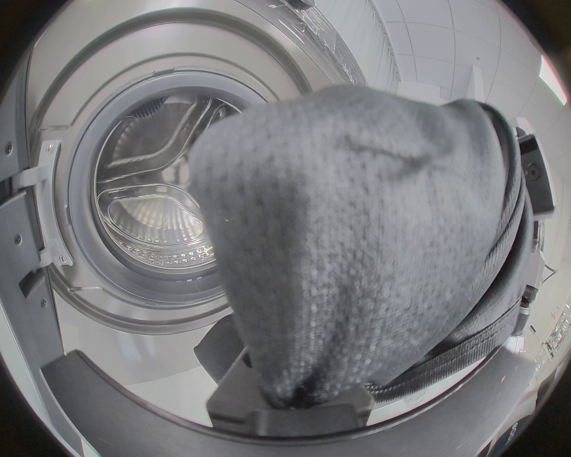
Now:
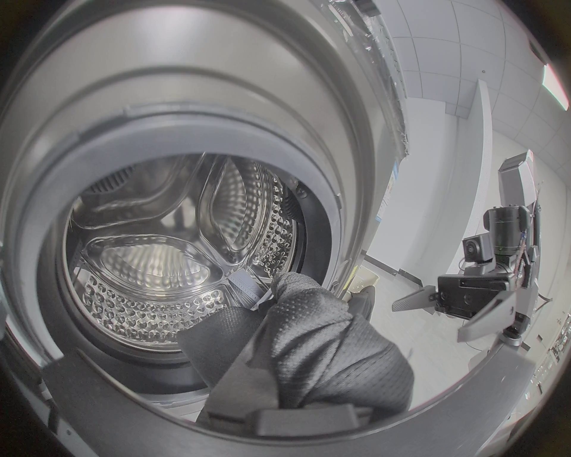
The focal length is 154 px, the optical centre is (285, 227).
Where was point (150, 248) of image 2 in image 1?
[152, 200]
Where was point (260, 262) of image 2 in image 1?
hidden
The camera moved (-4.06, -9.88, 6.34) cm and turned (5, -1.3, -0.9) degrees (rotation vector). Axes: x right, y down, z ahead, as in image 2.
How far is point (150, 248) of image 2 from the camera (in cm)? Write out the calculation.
Match in image 1: (152, 200)
Lens distortion: too large to triangulate
Depth by eye ≈ 28.9 cm
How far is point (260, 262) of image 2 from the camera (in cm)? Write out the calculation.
Match in image 1: hidden, so can't triangulate
Depth by eye ≈ 47.2 cm
